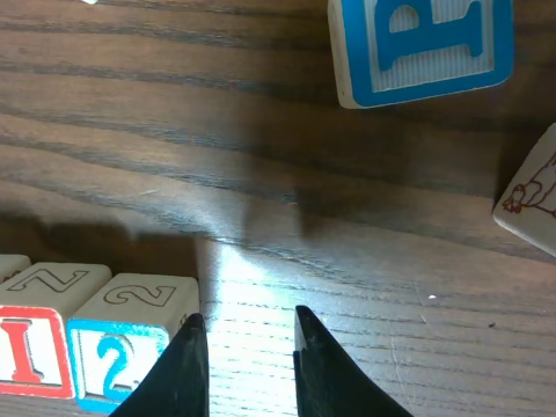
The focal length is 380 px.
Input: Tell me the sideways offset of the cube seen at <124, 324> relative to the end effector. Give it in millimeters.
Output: Probably 30 millimeters left.
